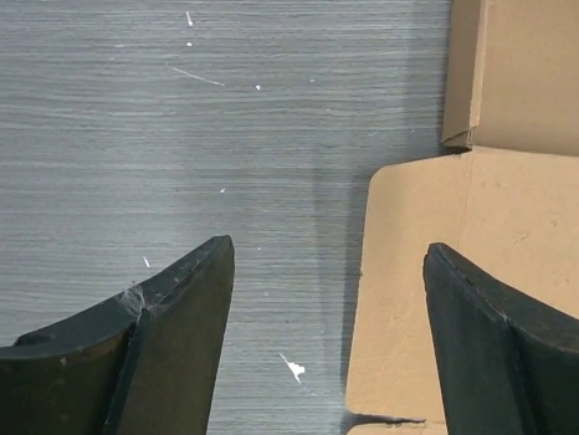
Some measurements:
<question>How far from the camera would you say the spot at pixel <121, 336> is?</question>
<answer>8cm</answer>
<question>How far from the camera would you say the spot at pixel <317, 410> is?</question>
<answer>33cm</answer>
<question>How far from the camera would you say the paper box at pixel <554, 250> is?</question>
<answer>27cm</answer>
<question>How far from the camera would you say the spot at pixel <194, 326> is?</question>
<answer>11cm</answer>
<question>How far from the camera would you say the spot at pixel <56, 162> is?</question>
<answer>34cm</answer>
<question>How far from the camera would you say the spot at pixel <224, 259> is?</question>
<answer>14cm</answer>
